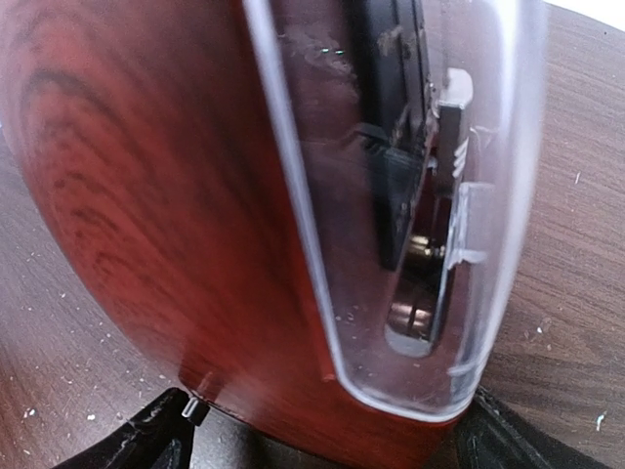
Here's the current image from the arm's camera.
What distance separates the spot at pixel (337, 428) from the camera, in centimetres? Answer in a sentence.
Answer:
The spot at pixel (337, 428) lies at roughly 7.6 cm from the camera.
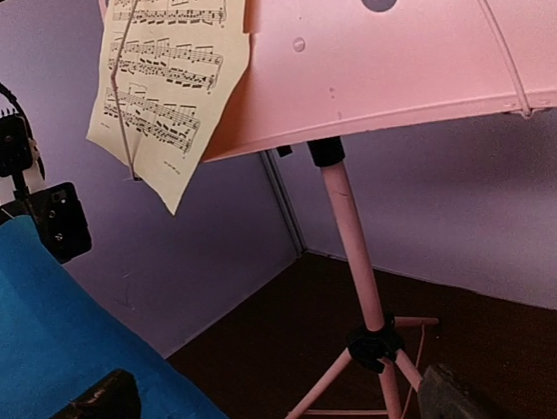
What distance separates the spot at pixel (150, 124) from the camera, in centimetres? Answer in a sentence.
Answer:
The spot at pixel (150, 124) lies at roughly 25.3 cm from the camera.
